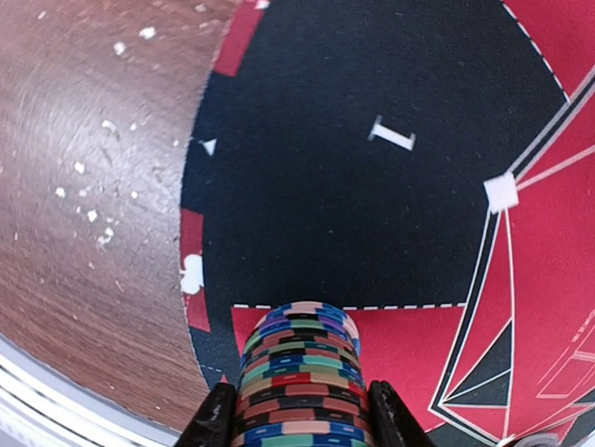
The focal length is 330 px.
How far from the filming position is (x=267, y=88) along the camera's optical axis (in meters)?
0.084

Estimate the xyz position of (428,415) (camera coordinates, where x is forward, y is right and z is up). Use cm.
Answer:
(14.3, 6.8, -10.0)

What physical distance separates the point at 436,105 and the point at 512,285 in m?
0.080

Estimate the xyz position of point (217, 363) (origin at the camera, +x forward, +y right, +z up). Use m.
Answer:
(0.121, -0.032, -0.056)

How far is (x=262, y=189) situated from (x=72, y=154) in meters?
0.065

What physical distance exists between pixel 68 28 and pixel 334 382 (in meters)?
0.131

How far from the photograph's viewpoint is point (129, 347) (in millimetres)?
121

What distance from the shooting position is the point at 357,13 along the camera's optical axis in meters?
0.076

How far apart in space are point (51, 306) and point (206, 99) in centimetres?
11.1

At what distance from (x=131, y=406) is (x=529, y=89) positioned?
0.723ft

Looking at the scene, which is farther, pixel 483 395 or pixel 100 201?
pixel 483 395

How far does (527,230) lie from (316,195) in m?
0.082

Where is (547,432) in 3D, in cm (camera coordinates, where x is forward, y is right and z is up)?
(17.8, 20.6, -17.2)

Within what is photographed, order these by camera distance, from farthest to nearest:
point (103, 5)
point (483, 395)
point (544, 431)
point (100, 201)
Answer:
point (544, 431) → point (483, 395) → point (100, 201) → point (103, 5)

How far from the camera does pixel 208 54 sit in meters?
0.081

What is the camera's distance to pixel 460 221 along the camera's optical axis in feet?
0.331

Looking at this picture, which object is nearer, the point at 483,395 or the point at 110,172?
the point at 110,172

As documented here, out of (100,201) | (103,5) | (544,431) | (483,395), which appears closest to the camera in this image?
(103,5)

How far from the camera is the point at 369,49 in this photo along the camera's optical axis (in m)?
0.080

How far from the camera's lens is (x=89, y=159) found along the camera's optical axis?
91 millimetres

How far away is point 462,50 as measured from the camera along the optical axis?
0.262 feet

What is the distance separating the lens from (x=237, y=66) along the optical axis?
0.268 feet

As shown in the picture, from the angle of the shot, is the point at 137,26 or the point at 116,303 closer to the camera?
the point at 137,26
